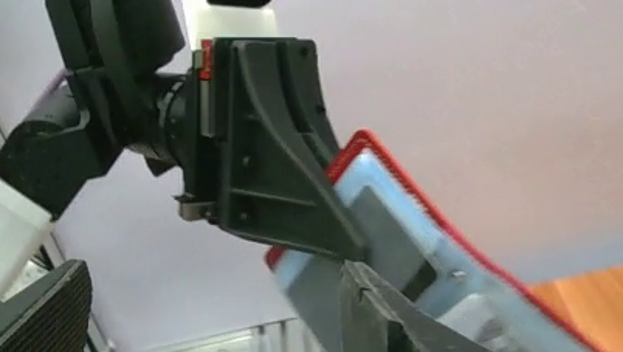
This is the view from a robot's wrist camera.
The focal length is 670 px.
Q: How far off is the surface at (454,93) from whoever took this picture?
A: The surface at (454,93) sits about 77.3 cm away.
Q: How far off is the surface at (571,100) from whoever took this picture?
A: The surface at (571,100) sits about 78.6 cm away.
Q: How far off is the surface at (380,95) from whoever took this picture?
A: The surface at (380,95) sits about 76.5 cm away.
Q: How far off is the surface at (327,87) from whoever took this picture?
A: The surface at (327,87) sits about 75.6 cm away.
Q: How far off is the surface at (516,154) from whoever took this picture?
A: The surface at (516,154) sits about 81.0 cm away.
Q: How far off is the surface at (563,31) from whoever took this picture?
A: The surface at (563,31) sits about 75.1 cm away.
